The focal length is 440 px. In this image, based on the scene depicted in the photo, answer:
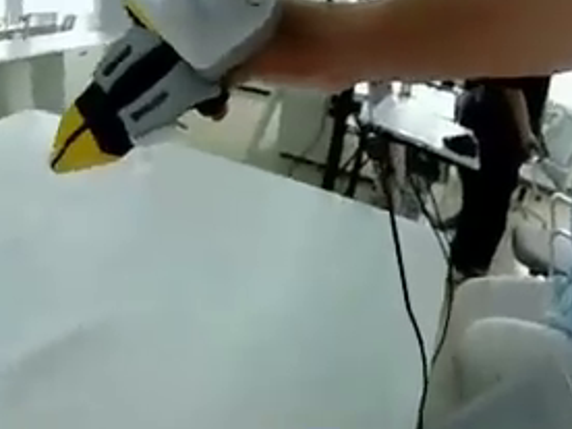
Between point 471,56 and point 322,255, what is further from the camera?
point 322,255

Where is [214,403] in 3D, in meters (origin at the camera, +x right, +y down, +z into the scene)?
(-0.063, 0.181, 0.392)

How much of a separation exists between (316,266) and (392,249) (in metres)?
0.166

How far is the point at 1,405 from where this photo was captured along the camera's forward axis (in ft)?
1.044

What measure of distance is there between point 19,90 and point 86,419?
3.193 metres

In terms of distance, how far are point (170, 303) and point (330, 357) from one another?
201 mm

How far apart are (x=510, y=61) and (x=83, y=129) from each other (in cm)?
29.1

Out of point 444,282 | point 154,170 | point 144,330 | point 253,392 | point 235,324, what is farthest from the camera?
point 154,170

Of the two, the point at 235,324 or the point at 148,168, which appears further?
the point at 148,168

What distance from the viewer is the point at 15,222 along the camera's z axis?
595 millimetres

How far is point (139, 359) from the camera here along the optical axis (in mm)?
419

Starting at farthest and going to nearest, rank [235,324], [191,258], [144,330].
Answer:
[191,258] > [235,324] > [144,330]

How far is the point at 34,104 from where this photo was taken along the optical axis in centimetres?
277.0

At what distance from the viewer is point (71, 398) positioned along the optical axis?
35.1 centimetres

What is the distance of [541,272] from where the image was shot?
5.289 ft

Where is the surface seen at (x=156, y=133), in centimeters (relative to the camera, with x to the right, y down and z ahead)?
(-7.8, -5.0, 25.8)

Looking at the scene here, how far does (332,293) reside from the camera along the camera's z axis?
23.42 inches

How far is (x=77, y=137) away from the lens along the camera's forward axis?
0.258 meters

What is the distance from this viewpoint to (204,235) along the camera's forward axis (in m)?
0.665

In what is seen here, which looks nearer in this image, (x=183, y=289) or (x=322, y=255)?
(x=183, y=289)

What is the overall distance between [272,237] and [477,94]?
177.8 cm

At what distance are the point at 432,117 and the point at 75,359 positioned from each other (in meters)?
0.977

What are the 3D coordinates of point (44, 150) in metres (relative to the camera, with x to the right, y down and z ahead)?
(-0.536, -0.155, 0.879)
